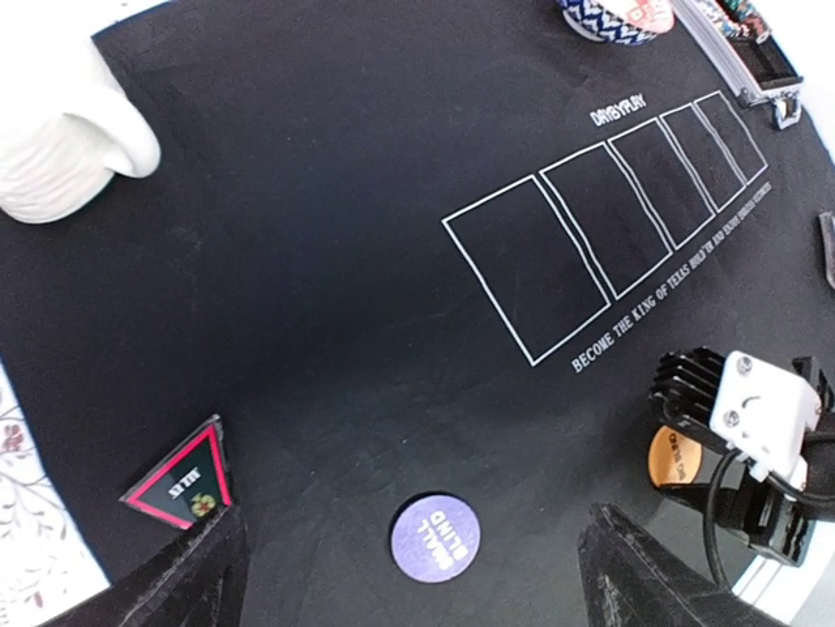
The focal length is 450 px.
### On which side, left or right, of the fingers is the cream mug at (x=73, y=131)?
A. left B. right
A. left

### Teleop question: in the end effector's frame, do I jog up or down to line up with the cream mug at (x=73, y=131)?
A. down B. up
B. up

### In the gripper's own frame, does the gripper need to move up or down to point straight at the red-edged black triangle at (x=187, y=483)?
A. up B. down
B. down

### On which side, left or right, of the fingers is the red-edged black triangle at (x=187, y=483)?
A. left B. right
A. left

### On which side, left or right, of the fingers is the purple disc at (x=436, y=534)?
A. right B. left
A. right

